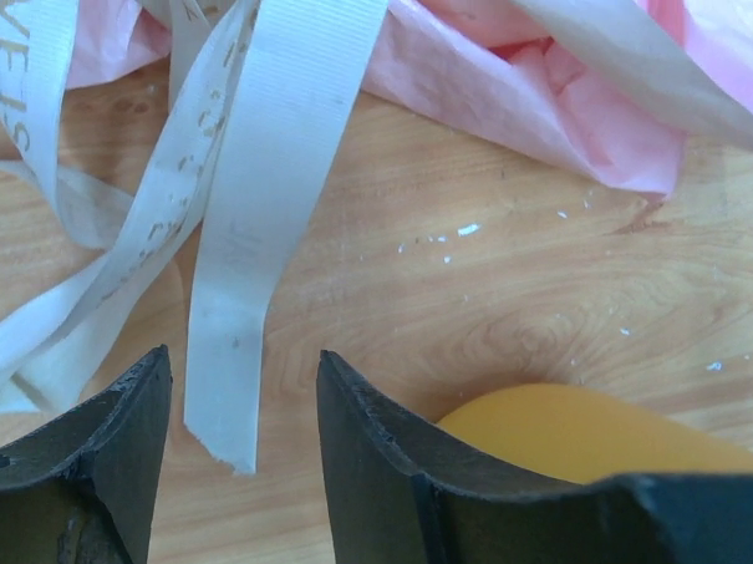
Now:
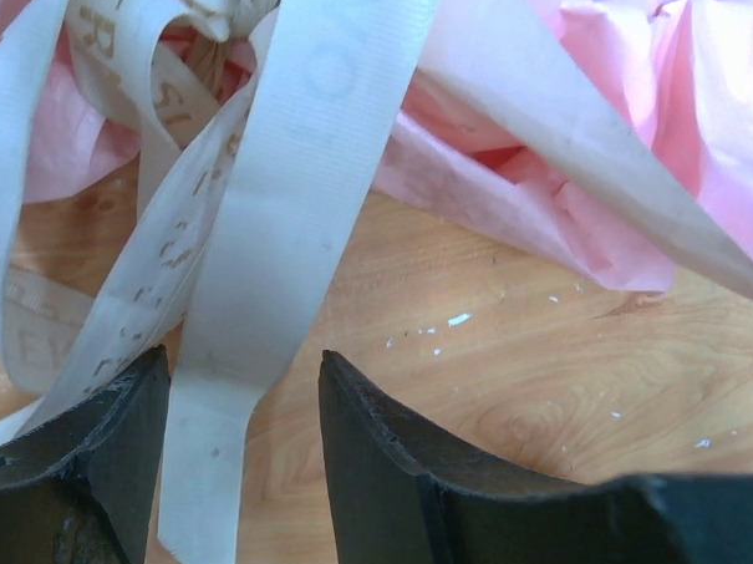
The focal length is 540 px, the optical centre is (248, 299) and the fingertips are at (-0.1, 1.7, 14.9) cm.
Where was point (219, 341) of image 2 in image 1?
[242, 209]
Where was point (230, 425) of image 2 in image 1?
[249, 315]
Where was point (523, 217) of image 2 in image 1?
[521, 101]
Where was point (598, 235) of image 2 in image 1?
[599, 135]
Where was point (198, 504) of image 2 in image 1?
[221, 394]
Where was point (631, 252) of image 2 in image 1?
[633, 151]
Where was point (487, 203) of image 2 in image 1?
[487, 88]
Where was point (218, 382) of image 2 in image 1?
[238, 265]
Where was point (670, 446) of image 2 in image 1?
[680, 366]
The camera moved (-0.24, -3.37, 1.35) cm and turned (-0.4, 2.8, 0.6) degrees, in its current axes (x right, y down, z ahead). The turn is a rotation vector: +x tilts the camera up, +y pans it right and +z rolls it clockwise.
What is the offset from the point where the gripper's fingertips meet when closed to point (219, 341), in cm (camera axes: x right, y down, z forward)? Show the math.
Same point in image 1: (242, 209)
Lens distortion: small
With the camera's turn undone = (242, 209) rotated by (0.4, -2.8, -0.6) degrees = (215, 205)
Disparity in y = 205 - 341 = -136 px
Pixels from centre = 205 - 299 = -94 px
Depth = (focal length * move down - pixels from centre * move ahead) / disparity = (540 * (-3.37) - (-94) * 1.35) / (-136) = (-1819.8 - (-126.9)) / (-136) = -1692.9 / (-136) = 12.4 cm
Right of the camera = (x - centre x) * depth / focal length = (219 - 248) * 12.4 / 540 = -0.7 cm
Down from the camera = (y - centre y) * depth / focal length = (341 - 299) * 12.4 / 540 = 1.0 cm
From the fingertips = (right, down, depth) - fingertips = (-0.7, 1.0, 12.4) - (-0.1, 1.7, 14.9) = (-0.6, -0.7, -2.5) cm
Between the fingers? no
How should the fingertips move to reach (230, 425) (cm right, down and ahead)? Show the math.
Same point in image 1: (249, 315)
Lens distortion: small
With the camera's turn undone = (249, 315) rotated by (0.4, -2.8, -0.6) degrees = (223, 311)
Disparity in y = 311 - 425 = -114 px
Pixels from centre = 311 - 299 = 12 px
Depth = (focal length * move down - pixels from centre * move ahead) / disparity = (540 * (-3.37) - 12 * 1.35) / (-114) = (-1819.8 - 16.2) / (-114) = -1836 / (-114) = 16.1 cm
Right of the camera = (x - centre x) * depth / focal length = (230 - 248) * 16.1 / 540 = -0.5 cm
Down from the camera = (y - centre y) * depth / focal length = (425 - 299) * 16.1 / 540 = 3.8 cm
From the fingertips = (right, down, depth) - fingertips = (-0.5, 3.8, 16.1) - (-0.1, 1.7, 14.9) = (-0.4, 2.1, 1.2) cm
Between the fingers? no
